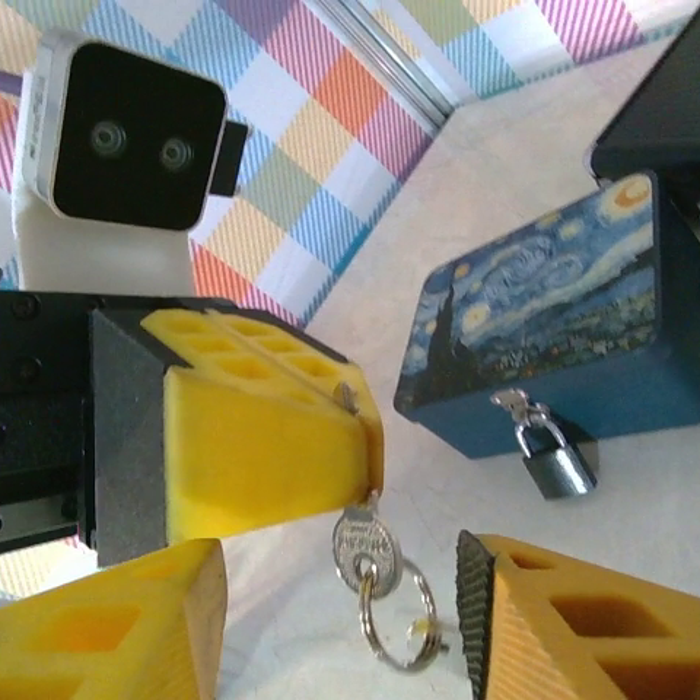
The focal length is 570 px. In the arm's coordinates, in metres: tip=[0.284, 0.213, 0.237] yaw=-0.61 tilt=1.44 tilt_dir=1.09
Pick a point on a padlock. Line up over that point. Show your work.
Padlock: pixel (559, 470)
Spot straight below the gripper: below the picture
Gap right in the picture ~ -0.027 m
Gap up in the picture ~ 0.163 m
Picture right, in the arm's axes = (cos(yaw), sin(yaw)) = (cos(-0.61), sin(-0.61)) = (0.820, -0.573)
Picture up, in the arm's axes = (-sin(yaw), cos(yaw)) = (0.573, 0.820)
Move = gap right * picture right + gap up * picture up = -0.027 * (0.820, -0.573) + 0.163 * (0.573, 0.820) = (0.071, 0.149) m
Target = tip + move = (0.284, 0.213) + (0.071, 0.149) = (0.355, 0.362) m
Length of the move = sqrt(0.071**2 + 0.149**2) = 0.165 m
Lined up before the move (within 0.02 m)? 0.165 >= 0.02, so no
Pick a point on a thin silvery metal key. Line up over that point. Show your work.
Thin silvery metal key: pixel (363, 540)
Spot straight below the gripper: below the picture
Gap right in the picture ~ -0.004 m
Gap up in the picture ~ 0.012 m
Picture right, in the arm's axes = (cos(yaw), sin(yaw)) = (cos(-0.61), sin(-0.61)) = (0.820, -0.573)
Picture up, in the arm's axes = (-sin(yaw), cos(yaw)) = (0.573, 0.820)
Move = gap right * picture right + gap up * picture up = -0.004 * (0.820, -0.573) + 0.012 * (0.573, 0.820) = (0.004, 0.012) m
Target = tip + move = (0.284, 0.213) + (0.004, 0.012) = (0.288, 0.225) m
Length of the move = sqrt(0.004**2 + 0.012**2) = 0.013 m
Lined up before the move (within 0.02 m)? 0.013 < 0.02, so yes
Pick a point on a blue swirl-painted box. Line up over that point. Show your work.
Blue swirl-painted box: pixel (584, 309)
Spot straight below the gripper: below the picture
Gap right in the picture ~ 0.036 m
Gap up in the picture ~ 0.198 m
Picture right, in the arm's axes = (cos(yaw), sin(yaw)) = (cos(-0.61), sin(-0.61)) = (0.820, -0.573)
Picture up, in the arm's axes = (-sin(yaw), cos(yaw)) = (0.573, 0.820)
Move = gap right * picture right + gap up * picture up = 0.036 * (0.820, -0.573) + 0.198 * (0.573, 0.820) = (0.143, 0.142) m
Target = tip + move = (0.284, 0.213) + (0.143, 0.142) = (0.427, 0.355) m
Length of the move = sqrt(0.143**2 + 0.142**2) = 0.202 m
Lined up before the move (within 0.02 m)? 0.202 >= 0.02, so no
